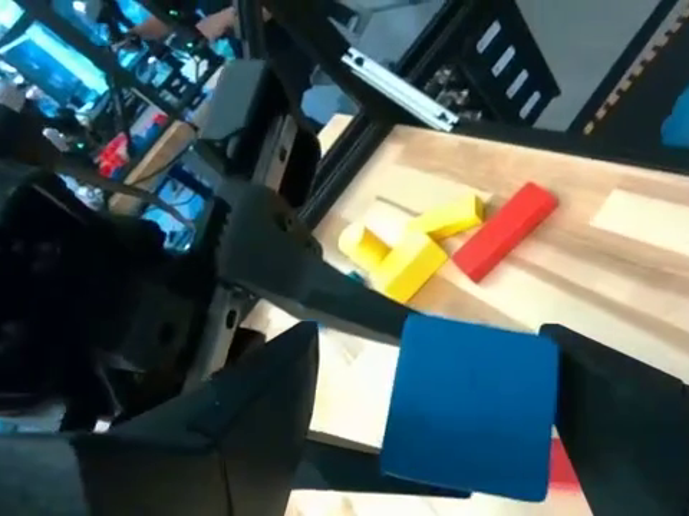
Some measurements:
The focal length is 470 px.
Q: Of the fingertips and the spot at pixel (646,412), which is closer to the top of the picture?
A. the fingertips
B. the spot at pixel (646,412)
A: A
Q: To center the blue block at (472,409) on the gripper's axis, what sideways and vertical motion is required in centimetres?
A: 0.6 cm to the right; 0.1 cm down
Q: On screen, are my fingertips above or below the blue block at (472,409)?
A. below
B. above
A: B
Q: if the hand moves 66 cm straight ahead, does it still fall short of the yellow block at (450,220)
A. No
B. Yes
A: A
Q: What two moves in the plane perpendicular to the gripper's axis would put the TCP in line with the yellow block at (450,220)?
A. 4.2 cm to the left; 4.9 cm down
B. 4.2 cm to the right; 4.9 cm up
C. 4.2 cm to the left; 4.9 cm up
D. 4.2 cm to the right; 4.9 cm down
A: D
